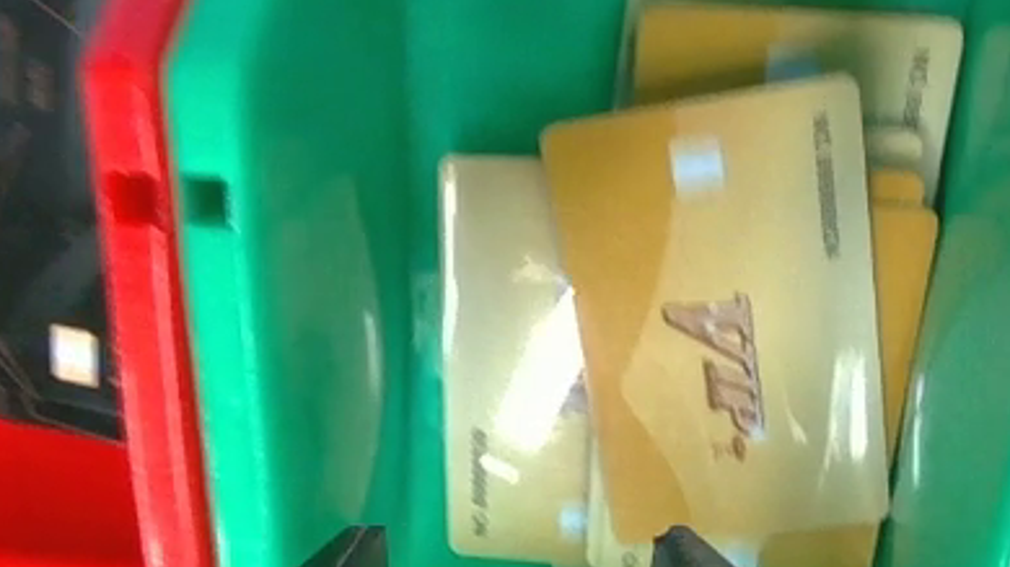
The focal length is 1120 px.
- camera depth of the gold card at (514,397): 22 centimetres
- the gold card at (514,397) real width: 3 centimetres
